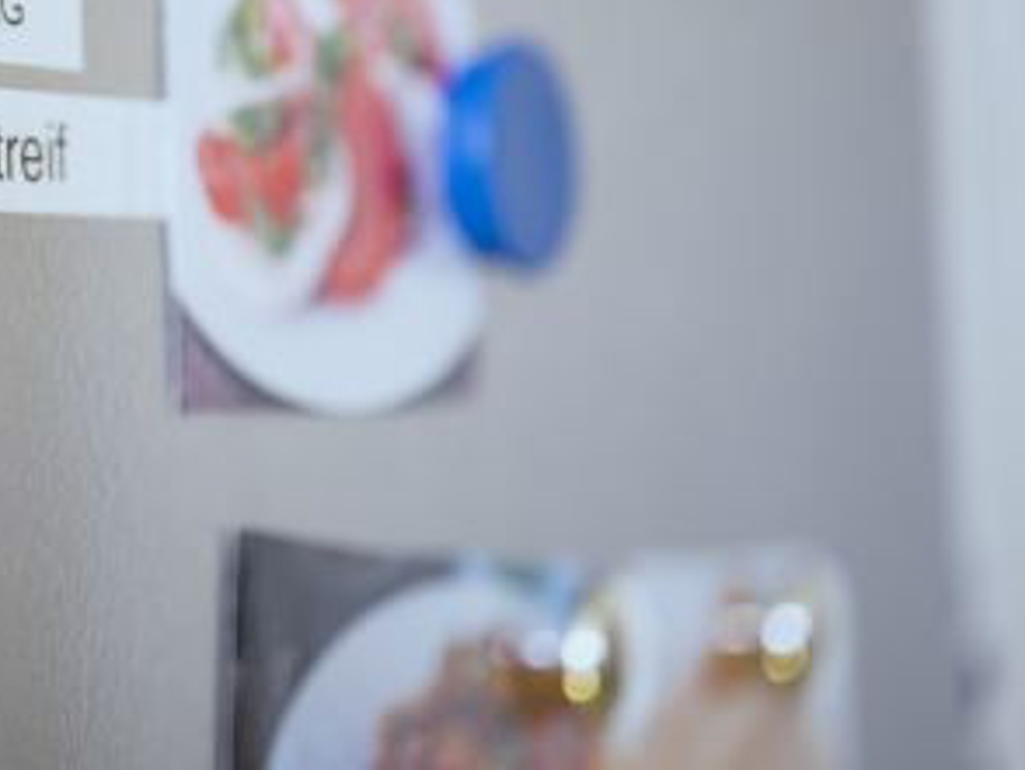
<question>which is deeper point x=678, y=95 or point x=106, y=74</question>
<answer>Point x=678, y=95</answer>
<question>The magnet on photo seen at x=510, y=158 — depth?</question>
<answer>19.0 in</answer>
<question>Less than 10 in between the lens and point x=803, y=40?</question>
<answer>No</answer>
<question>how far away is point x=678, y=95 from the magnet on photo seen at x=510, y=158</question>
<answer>3.0 in</answer>
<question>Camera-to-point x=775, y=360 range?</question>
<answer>22.3 in</answer>
